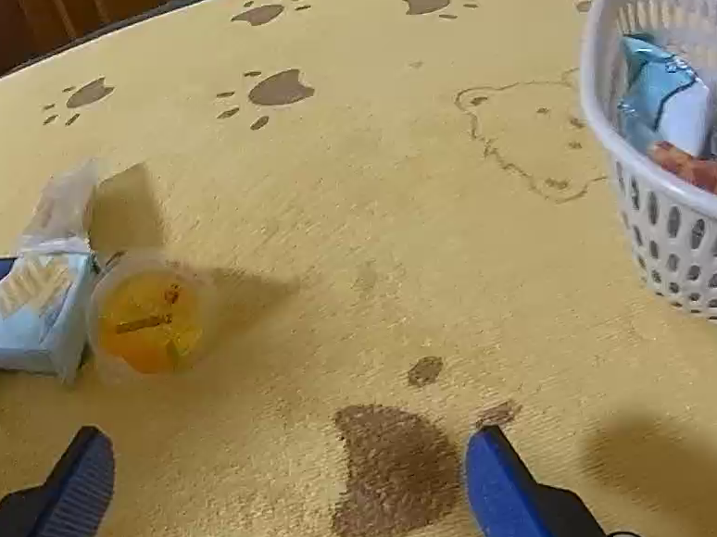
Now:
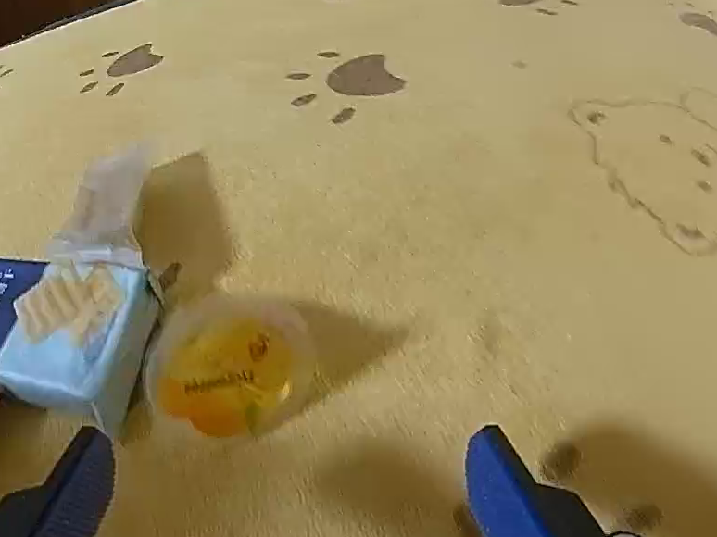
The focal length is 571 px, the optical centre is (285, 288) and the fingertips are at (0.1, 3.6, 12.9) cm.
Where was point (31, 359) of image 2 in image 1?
[2, 330]
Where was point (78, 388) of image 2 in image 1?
[39, 345]
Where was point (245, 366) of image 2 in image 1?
[163, 310]
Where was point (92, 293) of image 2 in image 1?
[51, 276]
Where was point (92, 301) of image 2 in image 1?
[51, 281]
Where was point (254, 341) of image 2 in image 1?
[168, 289]
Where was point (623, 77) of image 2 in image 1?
[511, 64]
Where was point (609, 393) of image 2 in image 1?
[471, 316]
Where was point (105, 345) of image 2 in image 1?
[60, 312]
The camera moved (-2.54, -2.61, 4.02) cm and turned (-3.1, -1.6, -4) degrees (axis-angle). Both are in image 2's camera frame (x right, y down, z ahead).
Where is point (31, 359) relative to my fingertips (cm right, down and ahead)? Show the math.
Same point in image 1: (2, 330)
Lens distortion: large, but it mostly cancels out here
Corrected for the turn = (2, 330) rotated by (3.1, 1.6, 4) degrees = (21, 280)
Shift in y = 280 − 359 = -79 px
Pixels from centre = 280 − 288 = -8 px
Depth = (focal length × move down − pixels from centre × move ahead) ÷ shift = (571 × (-2.61) − (-8) × 4.02) ÷ (-79) = (-1490.31 − (-32.16)) ÷ (-79) = -1458.15 ÷ (-79) = 18.5 cm
Right of the camera ≈ -8.9 cm
Down from the camera ≈ 2.5 cm
Offset = (right, down, depth) − fingertips = (-8.9, 2.5, 18.5) − (0.1, 3.6, 12.9) = (-9.0, -1.1, 5.6) cm
Between the fingers? no
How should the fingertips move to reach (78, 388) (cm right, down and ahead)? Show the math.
Same point in image 1: (39, 345)
Lens distortion: large, but it mostly cancels out here
Corrected for the turn = (39, 345) rotated by (3.1, 1.6, 4) degrees = (56, 297)
Shift in y = 297 − 388 = -91 px
Pixels from centre = 297 − 288 = 9 px
Depth = (focal length × move down − pixels from centre × move ahead) ÷ shift = (571 × (-2.61) − 9 × 4.02) ÷ (-91) = (-1490.31 − 36.18) ÷ (-91) = -1526.49 ÷ (-91) = 16.8 cm
Right of the camera ≈ -6.5 cm
Down from the camera ≈ 3.1 cm
Offset = (right, down, depth) − fingertips = (-6.5, 3.1, 16.8) − (0.1, 3.6, 12.9) = (-6.6, -0.5, 3.9) cm
Between the fingers? no
